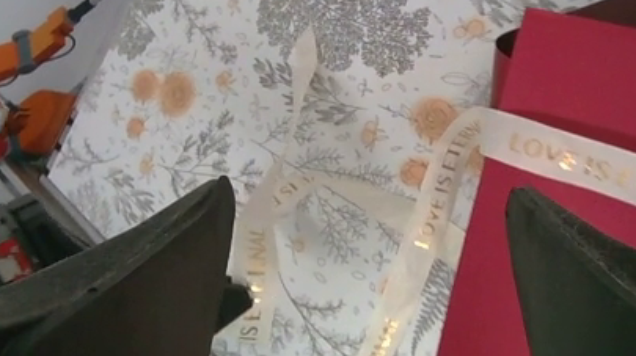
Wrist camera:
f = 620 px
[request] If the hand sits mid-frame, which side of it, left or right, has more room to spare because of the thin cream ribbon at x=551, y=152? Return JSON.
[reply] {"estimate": "left"}
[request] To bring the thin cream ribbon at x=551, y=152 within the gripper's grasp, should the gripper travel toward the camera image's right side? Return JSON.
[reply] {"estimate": "yes"}
